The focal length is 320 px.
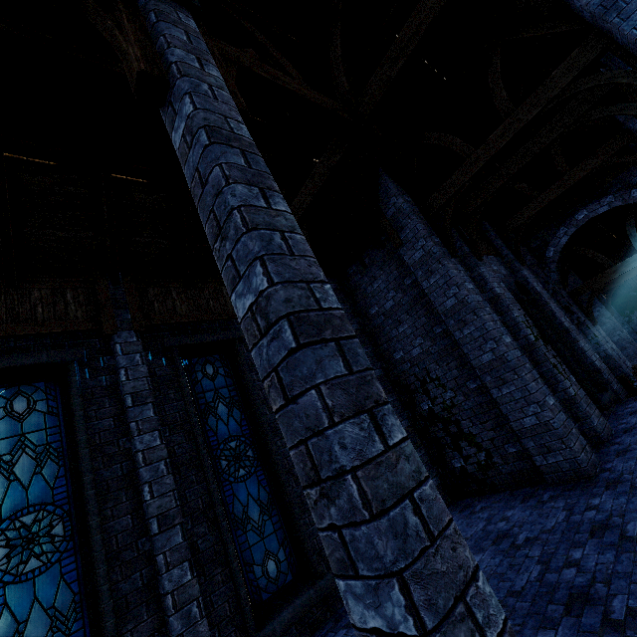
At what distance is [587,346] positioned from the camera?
35.2 feet

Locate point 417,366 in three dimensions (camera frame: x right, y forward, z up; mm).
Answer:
(2728, 8773, -1330)

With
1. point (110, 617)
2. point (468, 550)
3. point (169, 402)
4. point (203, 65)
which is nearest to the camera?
point (468, 550)

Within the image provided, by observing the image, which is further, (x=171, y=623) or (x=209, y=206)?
(x=171, y=623)

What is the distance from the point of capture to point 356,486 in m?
1.40

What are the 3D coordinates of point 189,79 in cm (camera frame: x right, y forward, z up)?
(-102, 252, 189)

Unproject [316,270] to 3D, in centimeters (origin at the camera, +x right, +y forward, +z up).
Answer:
(-2, 203, 31)

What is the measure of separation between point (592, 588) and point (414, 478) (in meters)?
3.90

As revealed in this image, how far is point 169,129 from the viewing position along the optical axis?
269cm

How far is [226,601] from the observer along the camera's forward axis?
482 centimetres

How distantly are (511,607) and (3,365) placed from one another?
24.8 ft

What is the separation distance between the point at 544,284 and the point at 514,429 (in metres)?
9.29

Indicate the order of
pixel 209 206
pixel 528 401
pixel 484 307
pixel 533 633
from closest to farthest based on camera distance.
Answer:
pixel 209 206
pixel 533 633
pixel 528 401
pixel 484 307

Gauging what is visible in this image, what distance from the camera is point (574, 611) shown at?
332cm

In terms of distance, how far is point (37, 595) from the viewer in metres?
4.03

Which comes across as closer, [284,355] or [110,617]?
[284,355]

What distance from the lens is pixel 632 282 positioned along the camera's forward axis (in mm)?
18609

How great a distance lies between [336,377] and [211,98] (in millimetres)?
2443

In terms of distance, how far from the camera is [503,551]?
4980mm

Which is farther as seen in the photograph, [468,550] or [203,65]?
[203,65]

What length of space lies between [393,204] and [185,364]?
6592mm

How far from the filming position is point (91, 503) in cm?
450

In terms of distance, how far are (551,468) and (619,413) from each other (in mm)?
4544
